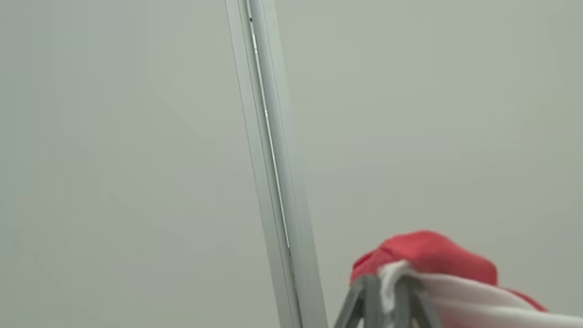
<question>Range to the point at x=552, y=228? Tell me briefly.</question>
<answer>Close to 78.2 centimetres.</answer>
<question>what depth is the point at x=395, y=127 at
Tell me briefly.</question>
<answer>About 77.1 centimetres from the camera.</answer>
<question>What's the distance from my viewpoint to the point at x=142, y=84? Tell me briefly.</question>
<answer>Maybe 71.4 centimetres.</answer>
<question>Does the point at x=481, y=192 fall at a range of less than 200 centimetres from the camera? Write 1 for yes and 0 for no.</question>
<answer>1</answer>
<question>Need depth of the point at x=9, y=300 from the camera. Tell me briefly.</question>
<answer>Approximately 61.2 centimetres.</answer>
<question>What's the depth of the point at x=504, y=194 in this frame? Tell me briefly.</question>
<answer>Approximately 78.1 centimetres.</answer>
